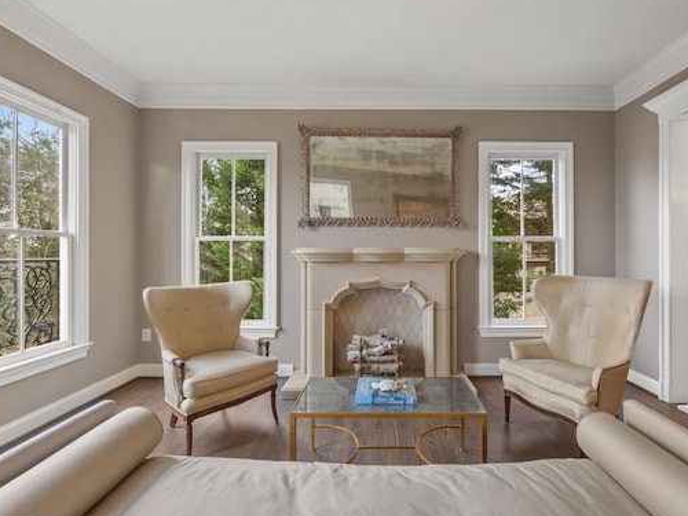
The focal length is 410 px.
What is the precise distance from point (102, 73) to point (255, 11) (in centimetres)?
162

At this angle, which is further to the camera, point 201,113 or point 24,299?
point 201,113

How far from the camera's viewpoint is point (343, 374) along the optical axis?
3.70 metres

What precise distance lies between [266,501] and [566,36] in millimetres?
3379

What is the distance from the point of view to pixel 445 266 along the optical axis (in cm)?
361

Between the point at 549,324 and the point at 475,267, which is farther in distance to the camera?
the point at 475,267

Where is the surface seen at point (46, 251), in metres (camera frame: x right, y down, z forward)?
(-2.15, -0.05, 3.21)

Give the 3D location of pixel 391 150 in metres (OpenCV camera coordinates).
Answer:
(0.47, -1.03, 3.87)

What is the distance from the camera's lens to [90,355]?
3.51 meters

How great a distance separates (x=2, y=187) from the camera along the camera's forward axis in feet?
9.34

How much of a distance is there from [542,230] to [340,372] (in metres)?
2.40

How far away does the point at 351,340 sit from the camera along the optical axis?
150 inches

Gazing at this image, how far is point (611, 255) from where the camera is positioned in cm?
373

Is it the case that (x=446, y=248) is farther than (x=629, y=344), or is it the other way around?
(x=446, y=248)

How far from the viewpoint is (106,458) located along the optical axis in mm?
1167

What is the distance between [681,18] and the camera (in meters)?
2.55

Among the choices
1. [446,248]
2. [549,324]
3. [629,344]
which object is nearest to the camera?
[629,344]

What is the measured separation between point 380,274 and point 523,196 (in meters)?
1.66

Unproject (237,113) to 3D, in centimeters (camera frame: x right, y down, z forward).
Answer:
(-100, -138, 401)

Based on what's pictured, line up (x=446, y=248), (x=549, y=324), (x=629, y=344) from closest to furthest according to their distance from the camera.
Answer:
(x=629, y=344), (x=549, y=324), (x=446, y=248)

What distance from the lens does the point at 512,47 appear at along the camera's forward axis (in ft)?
9.90

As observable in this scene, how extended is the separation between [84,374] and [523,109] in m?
4.45

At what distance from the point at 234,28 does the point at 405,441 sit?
303cm
